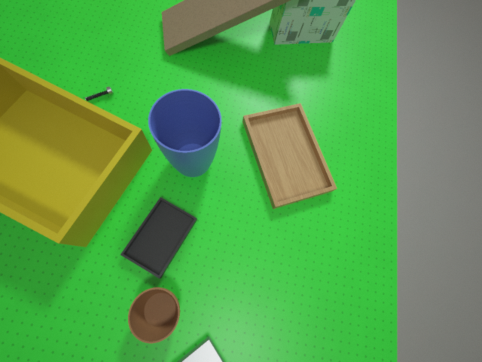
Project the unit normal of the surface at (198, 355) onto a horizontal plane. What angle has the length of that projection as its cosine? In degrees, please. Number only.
89
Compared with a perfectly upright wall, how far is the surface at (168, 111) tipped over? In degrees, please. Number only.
3
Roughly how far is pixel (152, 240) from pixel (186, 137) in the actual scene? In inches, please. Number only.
5.3
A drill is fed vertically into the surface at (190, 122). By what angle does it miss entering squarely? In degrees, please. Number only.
84
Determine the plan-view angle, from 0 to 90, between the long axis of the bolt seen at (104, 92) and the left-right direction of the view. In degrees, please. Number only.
30
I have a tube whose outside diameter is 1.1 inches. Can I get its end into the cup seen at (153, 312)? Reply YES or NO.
YES
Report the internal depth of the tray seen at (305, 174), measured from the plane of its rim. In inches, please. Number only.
0.4
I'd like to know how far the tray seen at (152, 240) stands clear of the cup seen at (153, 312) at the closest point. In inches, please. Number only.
0.4
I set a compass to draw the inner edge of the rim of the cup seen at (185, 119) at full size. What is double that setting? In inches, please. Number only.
2.6
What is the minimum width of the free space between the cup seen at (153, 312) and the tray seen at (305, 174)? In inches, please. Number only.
5.9
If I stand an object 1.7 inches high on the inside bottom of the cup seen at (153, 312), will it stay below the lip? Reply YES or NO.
NO
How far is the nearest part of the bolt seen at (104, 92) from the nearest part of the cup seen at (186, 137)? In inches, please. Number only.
4.7
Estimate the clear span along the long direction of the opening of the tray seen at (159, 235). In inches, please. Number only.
2.9
